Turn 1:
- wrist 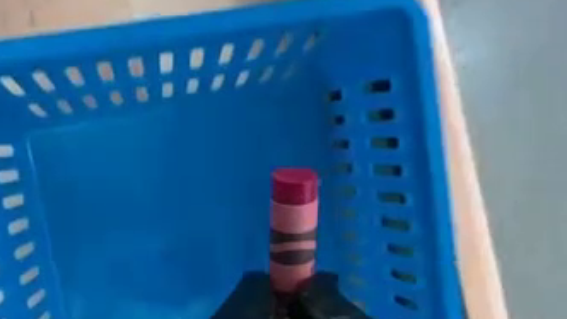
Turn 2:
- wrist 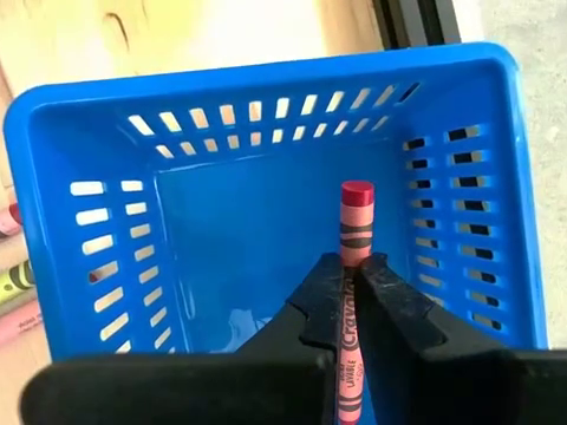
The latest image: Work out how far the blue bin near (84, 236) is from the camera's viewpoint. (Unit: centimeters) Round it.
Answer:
9 cm
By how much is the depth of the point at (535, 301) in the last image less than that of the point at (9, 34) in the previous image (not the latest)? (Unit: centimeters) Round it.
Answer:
7 cm
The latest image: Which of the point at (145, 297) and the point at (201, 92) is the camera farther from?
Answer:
the point at (145, 297)
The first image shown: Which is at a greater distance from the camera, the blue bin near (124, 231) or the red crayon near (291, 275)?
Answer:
the blue bin
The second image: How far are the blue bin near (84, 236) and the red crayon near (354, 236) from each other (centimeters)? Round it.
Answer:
6 cm
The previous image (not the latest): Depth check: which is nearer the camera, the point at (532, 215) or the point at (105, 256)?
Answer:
the point at (105, 256)
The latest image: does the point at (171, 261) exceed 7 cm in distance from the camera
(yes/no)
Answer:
yes
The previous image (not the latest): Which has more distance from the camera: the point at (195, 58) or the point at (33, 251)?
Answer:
the point at (33, 251)
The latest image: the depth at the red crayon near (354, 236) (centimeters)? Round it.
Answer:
10 cm
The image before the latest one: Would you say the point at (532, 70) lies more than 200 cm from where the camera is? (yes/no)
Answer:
no
